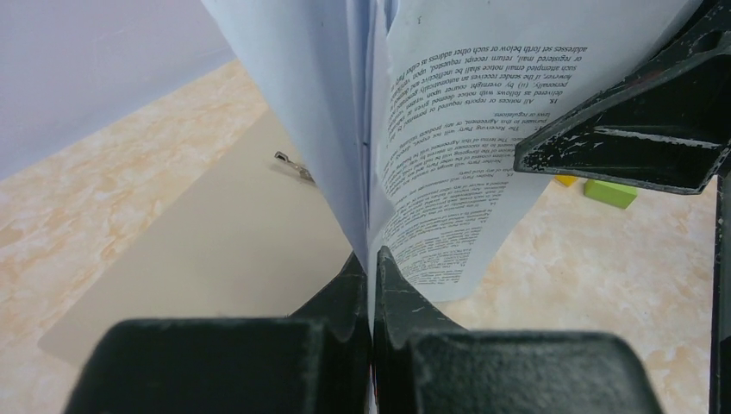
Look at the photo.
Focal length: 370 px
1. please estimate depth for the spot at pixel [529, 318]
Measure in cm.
35.3 centimeters
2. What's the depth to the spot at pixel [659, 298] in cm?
37.8 centimeters
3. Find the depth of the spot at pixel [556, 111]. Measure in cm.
17.0 centimeters
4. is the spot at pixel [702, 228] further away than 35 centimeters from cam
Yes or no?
Yes
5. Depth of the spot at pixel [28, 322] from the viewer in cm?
31.5 centimeters
